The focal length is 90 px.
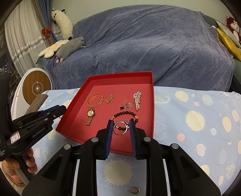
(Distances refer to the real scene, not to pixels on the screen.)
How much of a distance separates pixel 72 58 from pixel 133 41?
0.660m

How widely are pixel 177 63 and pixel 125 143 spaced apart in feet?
2.141

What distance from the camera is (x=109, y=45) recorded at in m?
0.804

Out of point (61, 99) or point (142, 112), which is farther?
point (61, 99)

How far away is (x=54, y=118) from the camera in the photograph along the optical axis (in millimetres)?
136

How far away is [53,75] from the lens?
959 millimetres

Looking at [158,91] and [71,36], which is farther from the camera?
[71,36]

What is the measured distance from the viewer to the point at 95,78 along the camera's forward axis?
34.6 cm

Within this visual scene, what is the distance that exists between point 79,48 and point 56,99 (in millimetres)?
952

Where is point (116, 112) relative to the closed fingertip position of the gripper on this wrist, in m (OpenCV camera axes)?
(-0.011, 0.005, 0.129)

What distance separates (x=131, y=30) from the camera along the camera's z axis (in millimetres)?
807

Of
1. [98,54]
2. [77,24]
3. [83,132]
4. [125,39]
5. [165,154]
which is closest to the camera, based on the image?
[165,154]

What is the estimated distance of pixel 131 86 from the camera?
322 millimetres

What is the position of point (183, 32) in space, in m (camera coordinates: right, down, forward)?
(0.669, -0.695, 0.630)

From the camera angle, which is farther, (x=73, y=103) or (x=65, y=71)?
(x=65, y=71)

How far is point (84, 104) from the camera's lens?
311 millimetres

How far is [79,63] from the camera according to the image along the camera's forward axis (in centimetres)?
78.8

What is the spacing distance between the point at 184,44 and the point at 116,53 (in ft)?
1.943

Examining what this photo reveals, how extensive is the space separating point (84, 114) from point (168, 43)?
77.5 cm

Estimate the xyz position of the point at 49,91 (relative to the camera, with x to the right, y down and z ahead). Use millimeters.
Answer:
(-455, -41, 467)

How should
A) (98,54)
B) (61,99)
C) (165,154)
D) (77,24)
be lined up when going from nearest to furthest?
(165,154) < (61,99) < (98,54) < (77,24)

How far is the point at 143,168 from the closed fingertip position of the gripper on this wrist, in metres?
0.116

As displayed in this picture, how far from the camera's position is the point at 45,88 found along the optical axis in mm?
897

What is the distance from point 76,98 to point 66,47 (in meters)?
1.012

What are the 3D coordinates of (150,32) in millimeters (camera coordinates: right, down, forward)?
(314, -677, 755)

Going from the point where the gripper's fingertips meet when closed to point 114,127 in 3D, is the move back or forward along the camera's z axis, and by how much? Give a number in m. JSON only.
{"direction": "forward", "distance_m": 0.095}

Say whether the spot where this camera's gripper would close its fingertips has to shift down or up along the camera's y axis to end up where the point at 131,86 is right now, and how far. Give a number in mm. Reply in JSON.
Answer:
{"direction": "up", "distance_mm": 77}
